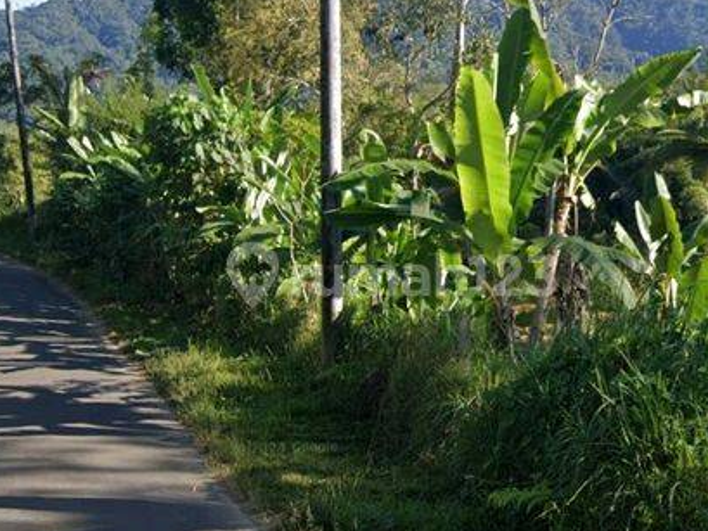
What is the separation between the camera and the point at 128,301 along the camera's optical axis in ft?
56.4

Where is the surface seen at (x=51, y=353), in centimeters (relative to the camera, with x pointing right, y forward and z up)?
(-370, 1296, -108)

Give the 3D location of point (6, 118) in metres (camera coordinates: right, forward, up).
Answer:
(-15.01, 45.90, 6.35)

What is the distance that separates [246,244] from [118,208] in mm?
7203

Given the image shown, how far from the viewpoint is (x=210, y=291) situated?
13.8 meters

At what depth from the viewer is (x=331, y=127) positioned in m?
10.3

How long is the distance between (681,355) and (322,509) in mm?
2341

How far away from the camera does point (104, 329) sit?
1517cm

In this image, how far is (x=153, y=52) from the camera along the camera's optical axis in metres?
41.6

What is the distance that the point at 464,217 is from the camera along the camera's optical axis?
790 cm

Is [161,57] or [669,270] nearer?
[669,270]

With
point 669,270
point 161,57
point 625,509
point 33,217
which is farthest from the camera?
point 161,57

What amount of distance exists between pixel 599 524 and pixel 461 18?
50.0 ft

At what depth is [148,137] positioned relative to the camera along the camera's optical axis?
15.4m

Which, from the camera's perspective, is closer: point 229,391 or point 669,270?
point 669,270

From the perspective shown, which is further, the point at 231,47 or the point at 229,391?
the point at 231,47

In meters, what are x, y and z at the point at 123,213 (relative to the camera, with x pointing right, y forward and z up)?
(-3.96, 18.21, 0.89)

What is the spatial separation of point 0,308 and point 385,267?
9.89 meters

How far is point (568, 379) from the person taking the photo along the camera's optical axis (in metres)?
6.05

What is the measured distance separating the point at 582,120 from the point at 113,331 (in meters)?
8.69

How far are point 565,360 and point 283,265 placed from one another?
637 cm

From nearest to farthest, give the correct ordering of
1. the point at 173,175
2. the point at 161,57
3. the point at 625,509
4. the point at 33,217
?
the point at 625,509
the point at 173,175
the point at 33,217
the point at 161,57

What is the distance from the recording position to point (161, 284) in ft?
53.8
